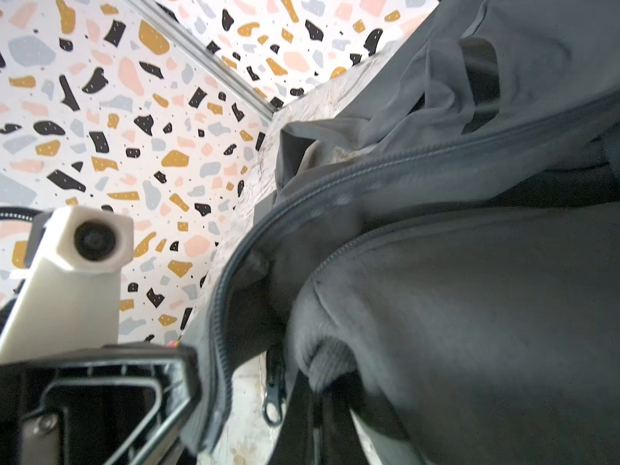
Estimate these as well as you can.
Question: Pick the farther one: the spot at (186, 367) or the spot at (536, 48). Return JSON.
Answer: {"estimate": "spot at (536, 48)"}

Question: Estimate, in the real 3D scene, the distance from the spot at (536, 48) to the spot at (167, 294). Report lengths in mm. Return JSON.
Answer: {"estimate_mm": 756}

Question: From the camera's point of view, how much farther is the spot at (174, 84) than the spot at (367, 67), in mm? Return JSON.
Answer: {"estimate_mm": 184}

